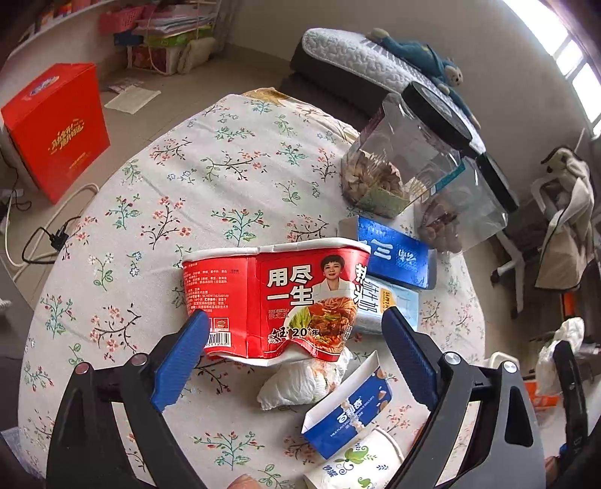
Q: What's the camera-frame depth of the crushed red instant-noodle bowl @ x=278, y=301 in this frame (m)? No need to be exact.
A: 0.15 m
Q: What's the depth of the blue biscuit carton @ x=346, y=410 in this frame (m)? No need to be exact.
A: 0.16 m
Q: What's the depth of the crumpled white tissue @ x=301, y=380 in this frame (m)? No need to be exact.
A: 0.16 m
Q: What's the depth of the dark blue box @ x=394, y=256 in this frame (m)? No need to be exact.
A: 0.23 m
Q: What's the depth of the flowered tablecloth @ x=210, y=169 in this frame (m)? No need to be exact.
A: 0.24 m
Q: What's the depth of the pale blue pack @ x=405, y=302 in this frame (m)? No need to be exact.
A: 0.22 m
